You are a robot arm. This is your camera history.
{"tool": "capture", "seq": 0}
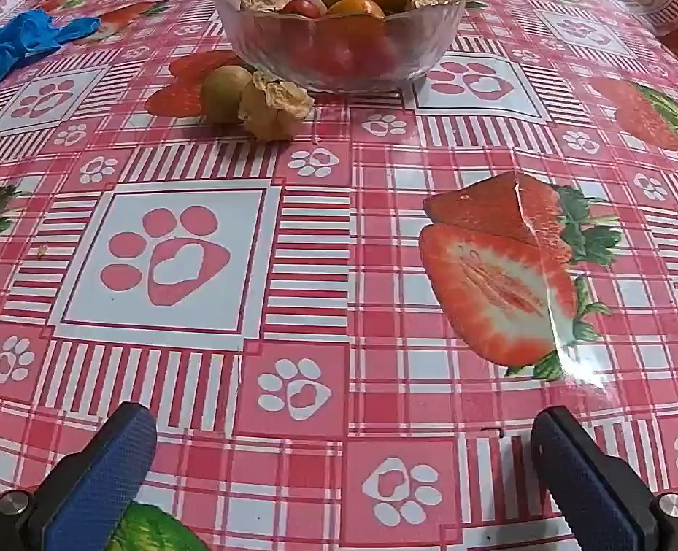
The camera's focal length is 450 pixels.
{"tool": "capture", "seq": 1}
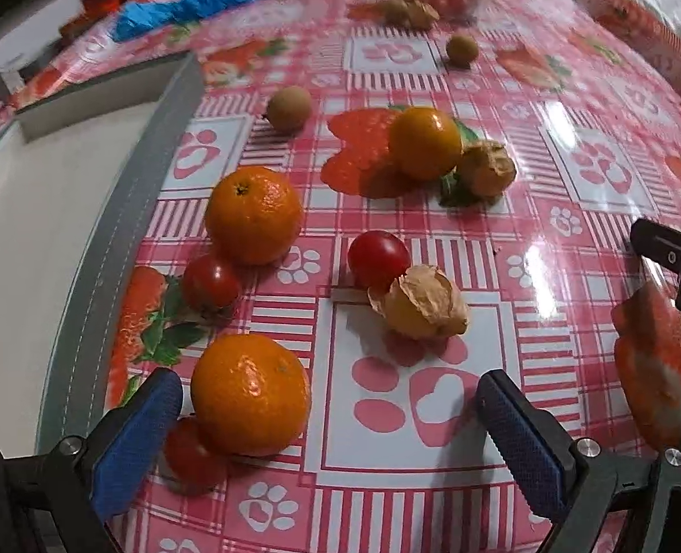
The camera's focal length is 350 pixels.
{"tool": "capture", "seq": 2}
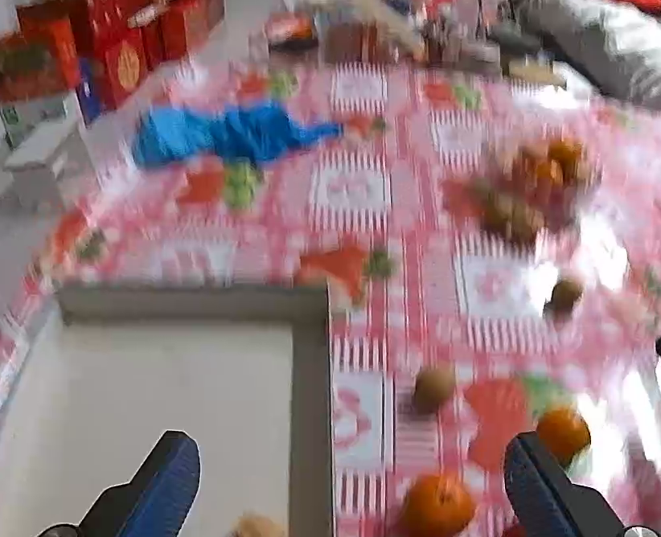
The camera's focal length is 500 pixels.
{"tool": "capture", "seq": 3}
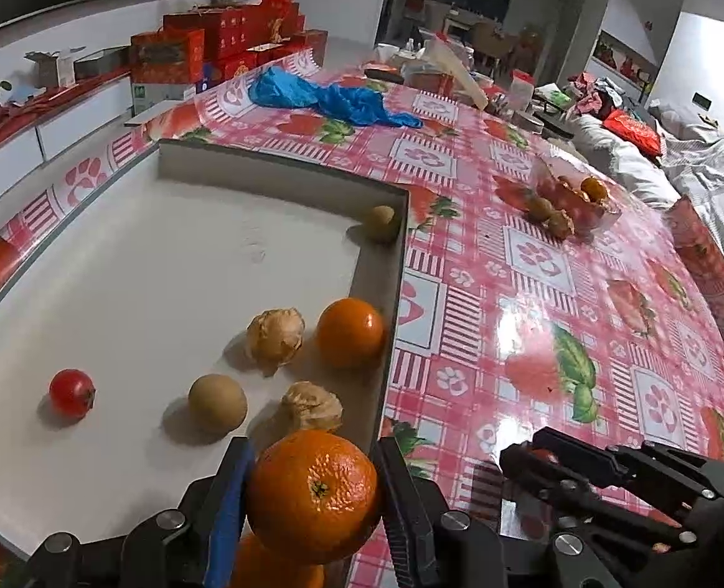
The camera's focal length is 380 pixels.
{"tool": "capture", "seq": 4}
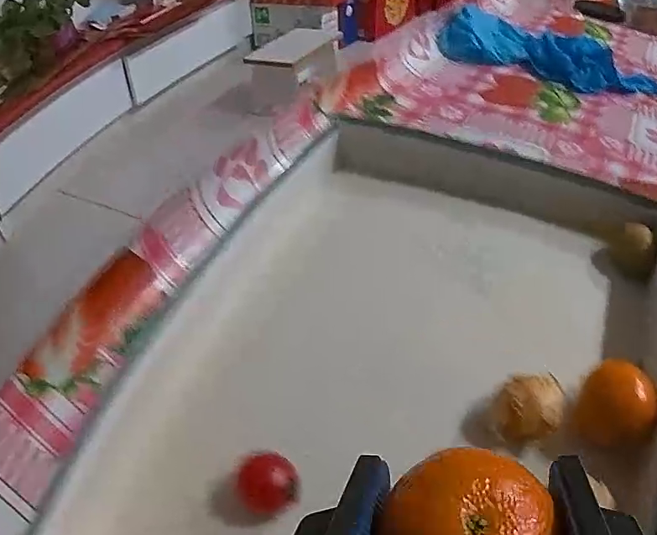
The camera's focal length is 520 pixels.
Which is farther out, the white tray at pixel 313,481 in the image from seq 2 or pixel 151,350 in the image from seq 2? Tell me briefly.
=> I think pixel 151,350 in the image from seq 2.
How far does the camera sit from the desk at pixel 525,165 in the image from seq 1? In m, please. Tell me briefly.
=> About 0.168 m.
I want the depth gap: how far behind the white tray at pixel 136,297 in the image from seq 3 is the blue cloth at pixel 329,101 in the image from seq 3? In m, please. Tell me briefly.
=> Roughly 0.272 m.
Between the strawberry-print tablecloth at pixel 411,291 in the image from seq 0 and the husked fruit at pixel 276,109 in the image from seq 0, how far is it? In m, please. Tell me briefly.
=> About 0.088 m, straight-line.
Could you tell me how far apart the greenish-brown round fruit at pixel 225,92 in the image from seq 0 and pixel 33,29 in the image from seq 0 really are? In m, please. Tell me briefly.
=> Just about 0.263 m.
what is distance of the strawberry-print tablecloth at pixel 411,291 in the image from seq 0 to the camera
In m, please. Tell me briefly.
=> Approximately 0.139 m.
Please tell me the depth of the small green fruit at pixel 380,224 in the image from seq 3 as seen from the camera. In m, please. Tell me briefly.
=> Roughly 0.270 m.
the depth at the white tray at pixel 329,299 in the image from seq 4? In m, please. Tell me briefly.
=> Estimated at 0.258 m.
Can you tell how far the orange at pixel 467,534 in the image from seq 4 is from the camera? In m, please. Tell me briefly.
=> About 0.083 m.
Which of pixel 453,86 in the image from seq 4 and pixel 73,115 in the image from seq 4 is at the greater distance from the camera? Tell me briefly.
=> Pixel 73,115 in the image from seq 4 is further.
